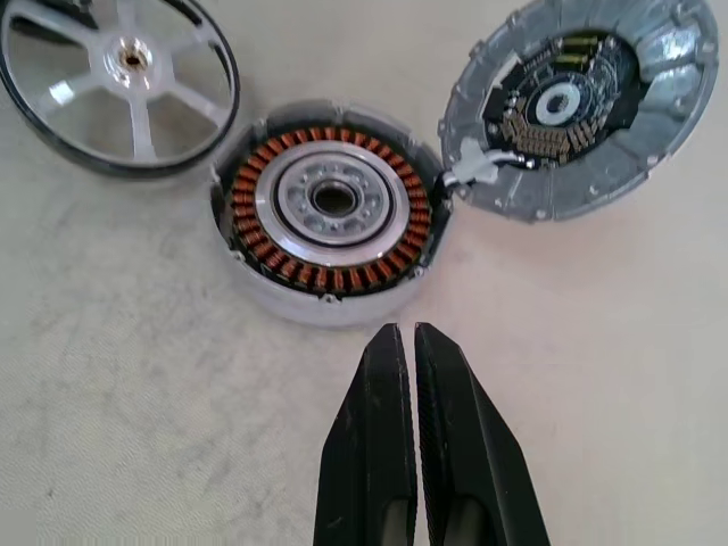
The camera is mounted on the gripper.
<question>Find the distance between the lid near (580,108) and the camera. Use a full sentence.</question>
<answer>The distance from the camera to the lid near (580,108) is 15.1 centimetres.</answer>
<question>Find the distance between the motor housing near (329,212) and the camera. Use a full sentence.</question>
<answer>The distance from the camera to the motor housing near (329,212) is 17.2 centimetres.</answer>
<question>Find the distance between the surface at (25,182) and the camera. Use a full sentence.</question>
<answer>The distance from the camera to the surface at (25,182) is 18.4 centimetres.</answer>
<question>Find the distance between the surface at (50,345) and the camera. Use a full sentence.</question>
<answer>The distance from the camera to the surface at (50,345) is 15.4 centimetres.</answer>
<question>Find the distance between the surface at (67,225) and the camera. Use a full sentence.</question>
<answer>The distance from the camera to the surface at (67,225) is 17.7 centimetres.</answer>
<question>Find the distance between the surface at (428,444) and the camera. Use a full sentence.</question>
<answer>The distance from the camera to the surface at (428,444) is 7.1 centimetres.</answer>
